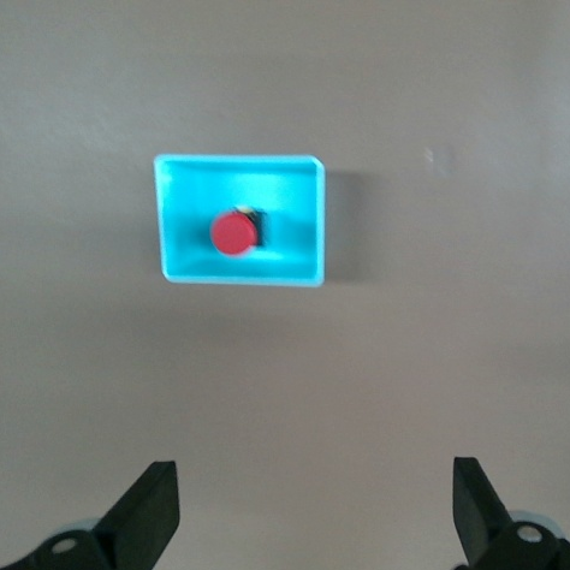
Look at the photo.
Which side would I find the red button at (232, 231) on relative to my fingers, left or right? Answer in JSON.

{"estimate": "left"}

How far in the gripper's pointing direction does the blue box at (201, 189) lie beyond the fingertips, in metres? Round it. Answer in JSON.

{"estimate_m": 0.32}

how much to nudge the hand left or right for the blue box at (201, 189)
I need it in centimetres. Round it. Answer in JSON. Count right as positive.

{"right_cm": -14}

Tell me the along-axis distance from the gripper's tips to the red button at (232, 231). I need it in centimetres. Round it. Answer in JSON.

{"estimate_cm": 24}

